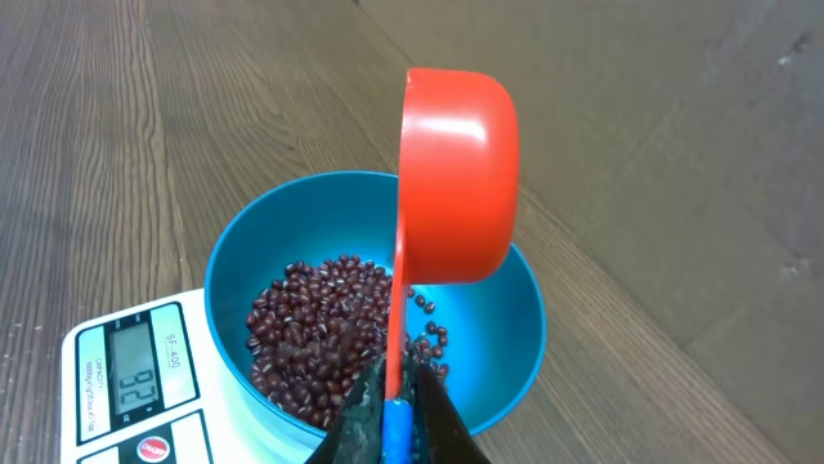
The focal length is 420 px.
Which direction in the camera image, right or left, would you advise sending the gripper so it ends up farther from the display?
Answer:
right
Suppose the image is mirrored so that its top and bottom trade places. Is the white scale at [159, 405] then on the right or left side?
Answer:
left
